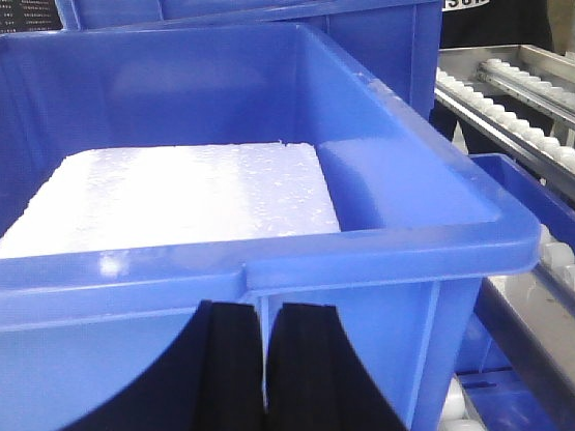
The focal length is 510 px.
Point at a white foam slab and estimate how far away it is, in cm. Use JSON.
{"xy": [175, 198], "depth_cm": 42.1}
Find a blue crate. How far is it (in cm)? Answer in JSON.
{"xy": [140, 312], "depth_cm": 16.9}
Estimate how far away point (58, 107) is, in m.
0.590
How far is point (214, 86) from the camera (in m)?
0.593
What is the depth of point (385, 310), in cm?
20.9
